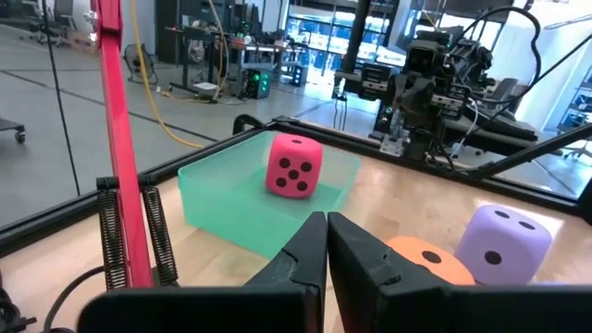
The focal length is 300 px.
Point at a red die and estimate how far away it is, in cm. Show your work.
Location: (294, 162)
Opposite edges: (289, 196), (299, 136)
Span in the image = sqrt((299 - 289)^2 + (196 - 136)^2) = 61 px
Physical span: about 9.8 cm
Depth = focal length * physical span / span in the image = 300 * 9.8 / 61 = 48.2 cm
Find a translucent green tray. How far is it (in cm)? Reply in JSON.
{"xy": [231, 207], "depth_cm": 33.3}
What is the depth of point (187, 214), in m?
0.368
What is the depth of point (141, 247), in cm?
17.3
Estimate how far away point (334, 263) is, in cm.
9.2
